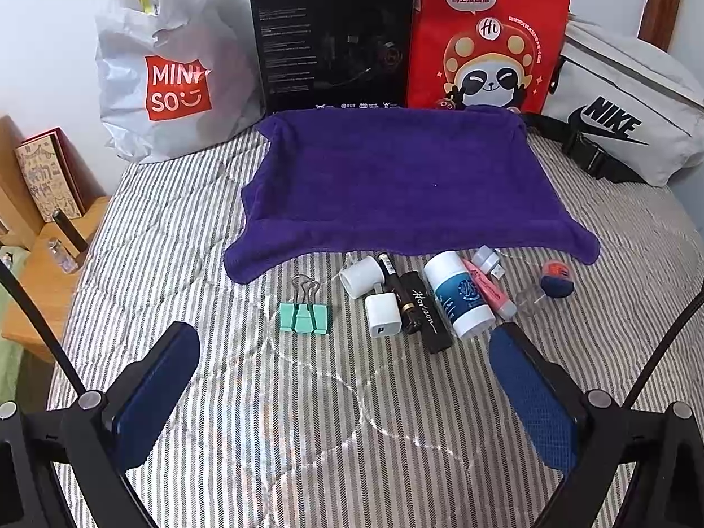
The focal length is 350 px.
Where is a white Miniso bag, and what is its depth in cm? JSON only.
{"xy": [165, 60], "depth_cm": 33.7}
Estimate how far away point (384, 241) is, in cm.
32.9
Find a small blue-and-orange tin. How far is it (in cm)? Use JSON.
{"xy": [556, 277], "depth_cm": 29.4}
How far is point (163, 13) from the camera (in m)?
0.271
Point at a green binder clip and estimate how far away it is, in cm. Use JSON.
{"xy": [304, 317], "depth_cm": 29.0}
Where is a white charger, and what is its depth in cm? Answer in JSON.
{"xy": [384, 314], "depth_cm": 27.4}
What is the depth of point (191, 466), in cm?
20.7
